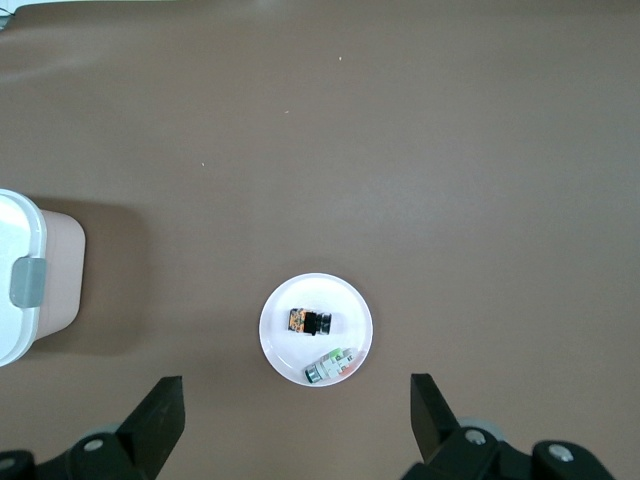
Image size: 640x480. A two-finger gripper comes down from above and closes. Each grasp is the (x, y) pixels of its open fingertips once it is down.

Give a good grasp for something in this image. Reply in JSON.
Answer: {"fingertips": [[307, 336], [312, 303]]}

